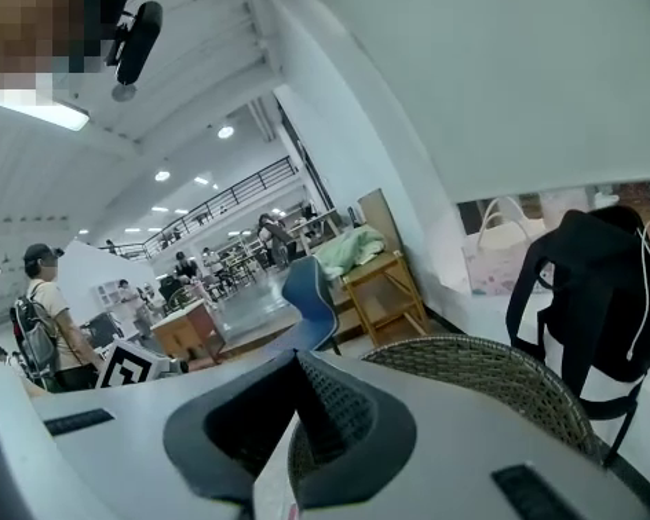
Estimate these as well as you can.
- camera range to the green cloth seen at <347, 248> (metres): 1.10
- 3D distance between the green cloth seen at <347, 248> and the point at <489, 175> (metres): 0.72
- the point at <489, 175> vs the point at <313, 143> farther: point at <313, 143>
